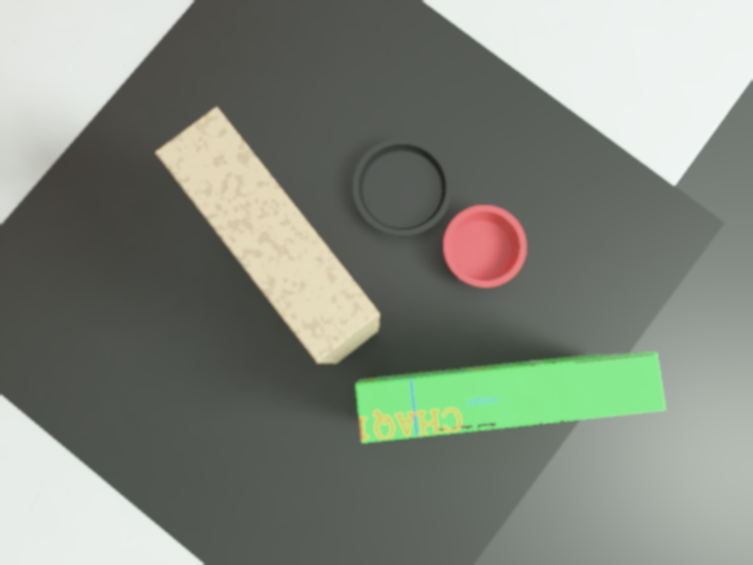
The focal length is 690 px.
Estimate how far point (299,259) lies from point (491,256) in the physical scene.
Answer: 20.5 centimeters.
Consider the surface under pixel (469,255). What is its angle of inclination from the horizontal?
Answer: 0 degrees.
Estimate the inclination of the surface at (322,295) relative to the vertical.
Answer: 90 degrees.
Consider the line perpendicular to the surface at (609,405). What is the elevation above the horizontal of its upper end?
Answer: 90 degrees.
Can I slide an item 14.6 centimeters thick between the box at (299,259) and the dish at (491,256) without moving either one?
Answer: No.
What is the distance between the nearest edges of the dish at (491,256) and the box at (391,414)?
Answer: 5.5 centimeters.
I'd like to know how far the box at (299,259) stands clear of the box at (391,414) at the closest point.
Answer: 2.0 centimeters.
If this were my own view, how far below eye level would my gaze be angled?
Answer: 83 degrees.
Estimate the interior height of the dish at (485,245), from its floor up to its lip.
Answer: 1.5 centimeters.
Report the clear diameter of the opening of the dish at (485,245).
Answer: 5.0 centimeters.
